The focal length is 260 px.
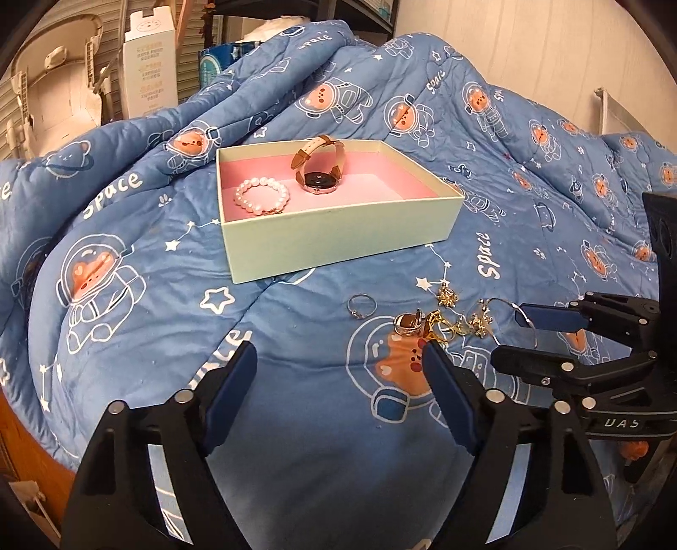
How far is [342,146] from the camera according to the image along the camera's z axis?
25.3 cm

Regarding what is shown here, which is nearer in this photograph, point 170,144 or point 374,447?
point 374,447

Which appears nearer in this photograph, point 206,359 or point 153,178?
point 206,359

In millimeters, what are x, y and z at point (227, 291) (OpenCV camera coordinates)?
(-72, 12, 160)

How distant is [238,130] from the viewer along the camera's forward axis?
288 mm

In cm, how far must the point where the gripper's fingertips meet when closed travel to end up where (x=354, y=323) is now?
2.9

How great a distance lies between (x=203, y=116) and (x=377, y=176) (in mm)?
245

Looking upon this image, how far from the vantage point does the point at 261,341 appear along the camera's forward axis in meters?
0.14

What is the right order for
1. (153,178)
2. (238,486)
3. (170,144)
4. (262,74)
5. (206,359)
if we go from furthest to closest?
(262,74)
(170,144)
(153,178)
(206,359)
(238,486)

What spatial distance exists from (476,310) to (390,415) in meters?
0.11

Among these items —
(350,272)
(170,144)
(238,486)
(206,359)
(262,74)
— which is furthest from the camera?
(262,74)

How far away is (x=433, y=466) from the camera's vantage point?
0.10 m

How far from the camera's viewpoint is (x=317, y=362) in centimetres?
13.5

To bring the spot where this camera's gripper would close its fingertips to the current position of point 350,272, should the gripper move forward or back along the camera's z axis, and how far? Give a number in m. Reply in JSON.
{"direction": "forward", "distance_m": 0.059}

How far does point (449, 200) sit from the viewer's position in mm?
197

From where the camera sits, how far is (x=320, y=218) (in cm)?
15.8

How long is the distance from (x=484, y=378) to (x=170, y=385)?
181mm

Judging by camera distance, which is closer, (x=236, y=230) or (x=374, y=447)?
(x=374, y=447)

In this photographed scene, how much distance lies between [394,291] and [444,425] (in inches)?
3.90

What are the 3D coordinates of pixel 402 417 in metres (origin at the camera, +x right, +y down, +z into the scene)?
(0.033, 0.074, 0.116)

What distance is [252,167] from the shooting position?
0.831 ft

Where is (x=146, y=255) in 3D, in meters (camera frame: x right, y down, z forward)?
(-0.147, -0.014, 0.160)

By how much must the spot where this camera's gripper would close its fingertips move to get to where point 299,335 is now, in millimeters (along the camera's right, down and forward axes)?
(-22, 1, 16)

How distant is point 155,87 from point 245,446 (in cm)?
60.2

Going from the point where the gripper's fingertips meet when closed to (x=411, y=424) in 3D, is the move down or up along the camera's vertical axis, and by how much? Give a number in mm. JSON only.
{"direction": "down", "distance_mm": 43}

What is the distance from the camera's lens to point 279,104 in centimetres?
32.1

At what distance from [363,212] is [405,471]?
155 millimetres
